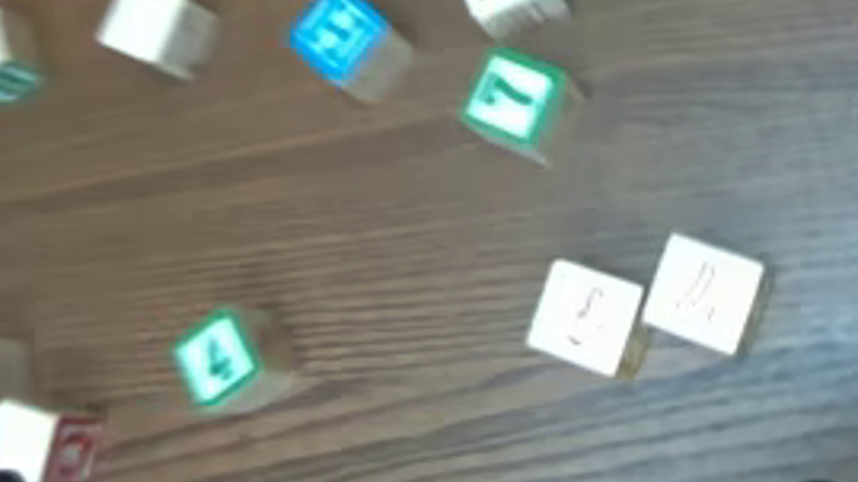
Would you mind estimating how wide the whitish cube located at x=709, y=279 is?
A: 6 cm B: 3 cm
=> B
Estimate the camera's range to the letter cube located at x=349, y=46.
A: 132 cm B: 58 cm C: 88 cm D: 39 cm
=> D
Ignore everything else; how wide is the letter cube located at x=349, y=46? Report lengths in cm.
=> 3 cm
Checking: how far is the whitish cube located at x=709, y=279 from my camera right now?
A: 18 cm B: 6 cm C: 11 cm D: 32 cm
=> D
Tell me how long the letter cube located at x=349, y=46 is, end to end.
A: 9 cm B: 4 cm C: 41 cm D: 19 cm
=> B
